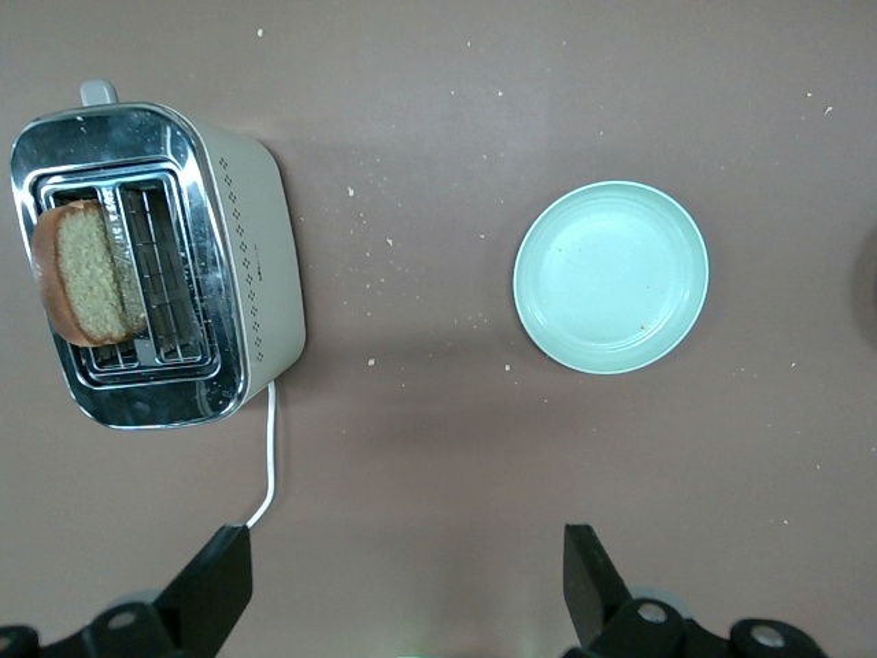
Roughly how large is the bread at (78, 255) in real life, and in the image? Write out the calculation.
Real size ~ 10.0 cm
Edges: (62, 207), (107, 343)
Apparent size = sqrt((107 - 62)**2 + (343 - 207)**2) = 143 px
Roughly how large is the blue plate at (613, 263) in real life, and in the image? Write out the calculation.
Real size ~ 19.6 cm
Edges: (514, 277), (707, 277)
Apparent size = 707 - 514 = 193 px
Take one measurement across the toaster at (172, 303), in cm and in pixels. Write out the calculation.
Real size ~ 24.1 cm
Edges: (130, 103), (197, 423)
Apparent size = sqrt((197 - 130)**2 + (423 - 103)**2) = 327 px
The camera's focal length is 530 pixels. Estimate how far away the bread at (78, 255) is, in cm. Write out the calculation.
Depth = focal length * real size / apparent size = 530 * 10.0 / 143 = 37.1 cm
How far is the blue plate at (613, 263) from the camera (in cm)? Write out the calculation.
Depth = focal length * real size / apparent size = 530 * 19.6 / 193 = 53.8 cm
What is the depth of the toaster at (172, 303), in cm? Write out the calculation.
Depth = focal length * real size / apparent size = 530 * 24.1 / 327 = 39.1 cm
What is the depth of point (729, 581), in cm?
63.3
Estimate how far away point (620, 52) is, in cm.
51.6
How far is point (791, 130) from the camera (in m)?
0.524
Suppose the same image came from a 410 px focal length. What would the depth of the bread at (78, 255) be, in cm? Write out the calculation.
Depth = focal length * real size / apparent size = 410 * 10.0 / 143 = 28.7 cm
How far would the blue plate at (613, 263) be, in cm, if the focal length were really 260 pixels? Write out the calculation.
Depth = focal length * real size / apparent size = 260 * 19.6 / 193 = 26.4 cm
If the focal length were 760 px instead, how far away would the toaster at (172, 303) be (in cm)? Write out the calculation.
Depth = focal length * real size / apparent size = 760 * 24.1 / 327 = 56.0 cm
